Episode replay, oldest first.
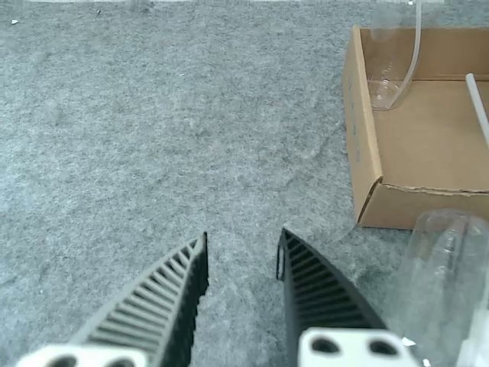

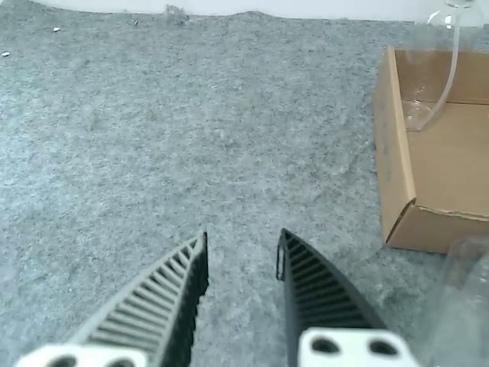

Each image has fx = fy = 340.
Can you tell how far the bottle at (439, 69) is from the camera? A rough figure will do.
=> Approximately 277 mm.
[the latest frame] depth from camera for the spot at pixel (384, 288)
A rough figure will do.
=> Estimated at 206 mm.
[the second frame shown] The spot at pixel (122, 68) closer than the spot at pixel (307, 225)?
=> nope
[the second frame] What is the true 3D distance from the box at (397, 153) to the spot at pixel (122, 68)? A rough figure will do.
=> Just about 295 mm.
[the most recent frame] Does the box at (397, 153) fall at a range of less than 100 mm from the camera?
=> nope
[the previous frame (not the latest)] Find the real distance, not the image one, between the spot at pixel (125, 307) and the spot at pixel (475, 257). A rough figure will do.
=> 193 mm
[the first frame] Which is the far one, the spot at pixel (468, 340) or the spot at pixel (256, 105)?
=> The farther one is the spot at pixel (256, 105).
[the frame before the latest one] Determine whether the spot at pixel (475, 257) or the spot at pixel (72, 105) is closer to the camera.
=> I'd say the spot at pixel (475, 257).
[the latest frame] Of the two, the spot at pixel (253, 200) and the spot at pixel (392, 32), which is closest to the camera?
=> The closer one is the spot at pixel (253, 200).
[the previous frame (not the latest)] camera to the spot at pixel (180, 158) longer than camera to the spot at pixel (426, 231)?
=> yep
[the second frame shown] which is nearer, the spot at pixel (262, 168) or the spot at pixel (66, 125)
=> The spot at pixel (262, 168) is closer.
